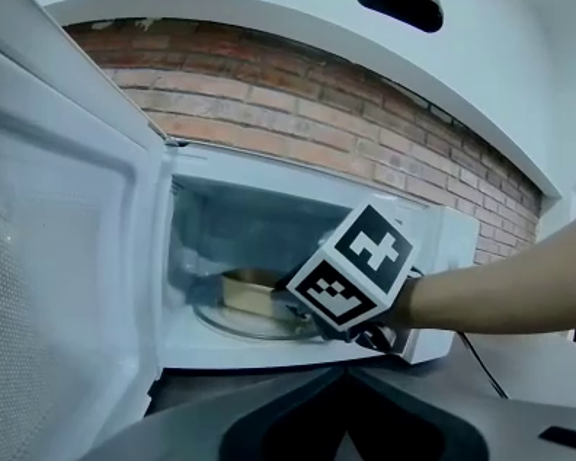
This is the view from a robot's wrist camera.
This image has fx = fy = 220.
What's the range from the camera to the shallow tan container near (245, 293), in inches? 12.2 in
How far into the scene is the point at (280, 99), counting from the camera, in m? 0.517 m
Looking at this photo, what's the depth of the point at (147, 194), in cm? 17.7 cm
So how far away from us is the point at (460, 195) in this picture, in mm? 624 mm
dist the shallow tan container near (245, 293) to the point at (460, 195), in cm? 76.6 cm
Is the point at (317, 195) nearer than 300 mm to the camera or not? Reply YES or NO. YES
